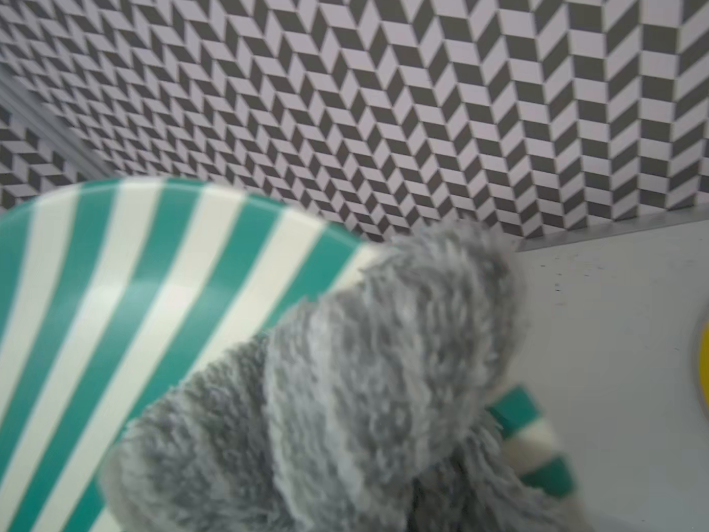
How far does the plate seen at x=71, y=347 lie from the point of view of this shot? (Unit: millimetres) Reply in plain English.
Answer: Seen from the camera, the plate seen at x=71, y=347 lies at a depth of 113 millimetres.
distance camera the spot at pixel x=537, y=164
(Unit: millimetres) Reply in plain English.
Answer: The camera is separated from the spot at pixel x=537, y=164 by 393 millimetres.
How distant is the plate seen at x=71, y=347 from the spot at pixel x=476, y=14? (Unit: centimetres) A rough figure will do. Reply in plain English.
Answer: A straight line from the spot at pixel x=476, y=14 to the plate seen at x=71, y=347 would be 36 centimetres long.
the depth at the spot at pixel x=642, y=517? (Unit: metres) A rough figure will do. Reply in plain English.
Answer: From the lens, the spot at pixel x=642, y=517 is about 0.25 metres away.
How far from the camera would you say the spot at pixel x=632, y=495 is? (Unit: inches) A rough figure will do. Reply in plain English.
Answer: Measured from the camera, the spot at pixel x=632, y=495 is 10 inches away.
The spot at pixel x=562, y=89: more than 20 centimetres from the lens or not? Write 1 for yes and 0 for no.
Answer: 1
